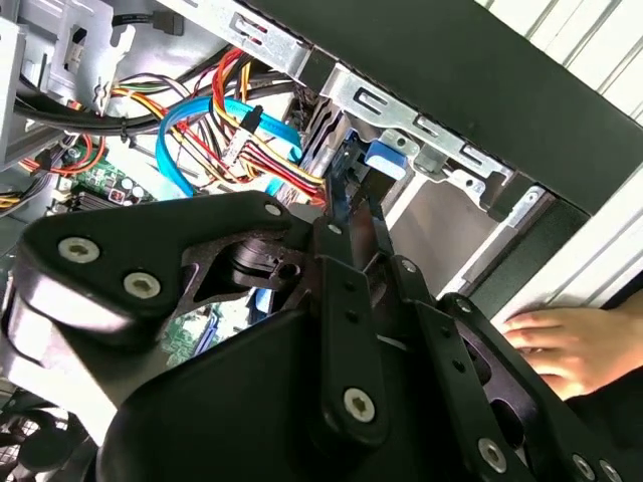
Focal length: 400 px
> The spot at pixel (x=209, y=214) is how far from the camera?
about 96 mm
> The spot at pixel (x=302, y=224) is how far from the camera?
about 120 mm
> The spot at pixel (x=149, y=15) is how far from the camera?
about 261 mm
> The spot at pixel (x=275, y=20) is how far from the camera?
about 123 mm
